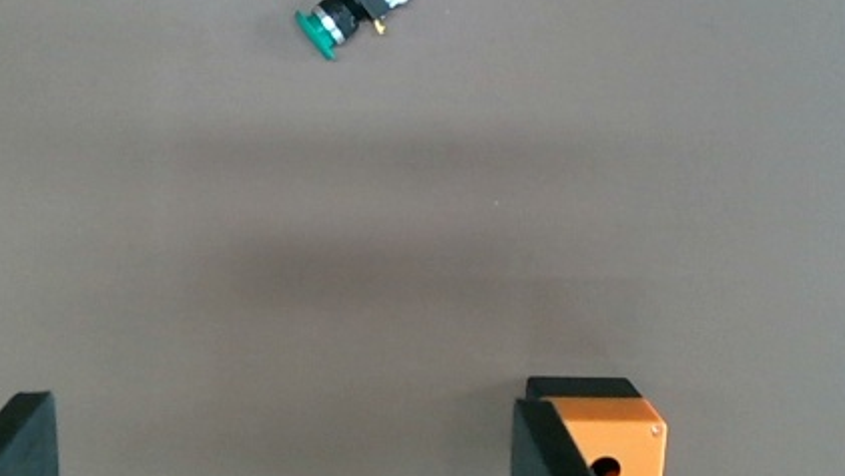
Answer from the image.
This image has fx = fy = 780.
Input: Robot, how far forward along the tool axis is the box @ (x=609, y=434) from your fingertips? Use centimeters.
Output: 31.8 cm or so.
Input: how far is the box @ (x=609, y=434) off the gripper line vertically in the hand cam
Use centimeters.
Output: Offset is 17.5 cm down.
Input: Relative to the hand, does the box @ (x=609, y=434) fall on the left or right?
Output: Confirmed: right.
